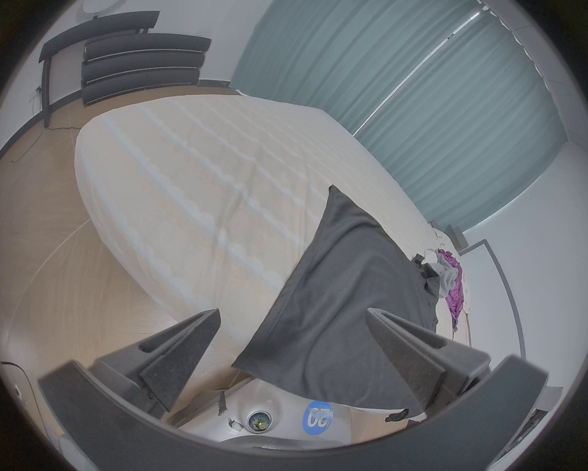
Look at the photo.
The estimated depth of the spot at (208, 163) from the camera is 0.227 m.
The distance from the camera to the spot at (274, 203) comes out to 0.265 m.
The spot at (235, 233) sits 0.201 m from the camera.
The camera is separated from the spot at (428, 254) by 0.609 m.
The distance from the camera to the spot at (203, 262) comes out to 0.164 m.
The estimated depth of the spot at (195, 144) from the camera is 0.230 m.
Relative to the camera, the spot at (402, 272) sits at a depth of 0.390 m.
